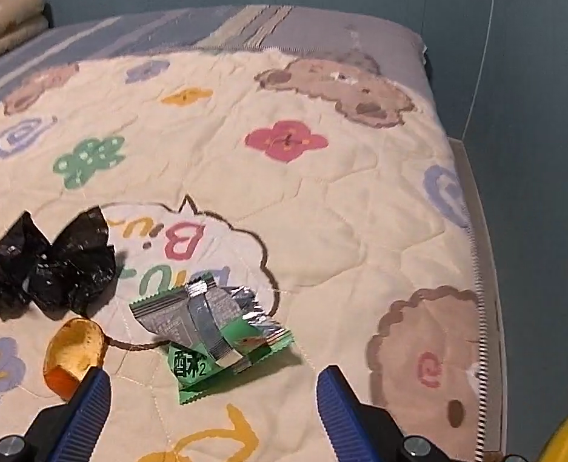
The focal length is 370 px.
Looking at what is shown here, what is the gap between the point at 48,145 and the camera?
423 mm

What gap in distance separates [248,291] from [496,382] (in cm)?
78.6

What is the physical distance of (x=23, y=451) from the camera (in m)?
0.058

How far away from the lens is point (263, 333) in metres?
0.201

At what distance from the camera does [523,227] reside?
851 mm

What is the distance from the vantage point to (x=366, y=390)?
203 mm

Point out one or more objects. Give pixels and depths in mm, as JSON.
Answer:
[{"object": "bed", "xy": [364, 220], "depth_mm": 312}, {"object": "orange peel", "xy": [76, 354], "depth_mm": 219}, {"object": "knotted black plastic bag", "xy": [50, 270], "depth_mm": 240}, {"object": "green-and-silver snack wrapper", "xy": [213, 335], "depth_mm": 190}]

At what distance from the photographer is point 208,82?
511 millimetres

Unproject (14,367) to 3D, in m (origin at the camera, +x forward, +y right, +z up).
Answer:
(0.206, -0.195, -0.097)

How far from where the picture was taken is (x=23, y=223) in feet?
0.802

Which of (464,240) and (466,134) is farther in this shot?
(466,134)

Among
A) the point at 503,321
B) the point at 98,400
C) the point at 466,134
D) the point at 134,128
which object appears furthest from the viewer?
the point at 466,134

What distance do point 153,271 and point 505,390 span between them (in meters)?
0.839

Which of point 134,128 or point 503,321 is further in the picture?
point 503,321

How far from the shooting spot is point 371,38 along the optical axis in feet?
3.144

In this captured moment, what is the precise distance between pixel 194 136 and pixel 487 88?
4.366 feet

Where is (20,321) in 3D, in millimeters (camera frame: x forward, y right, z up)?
(238, -210, -69)

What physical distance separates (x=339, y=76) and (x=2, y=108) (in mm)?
629
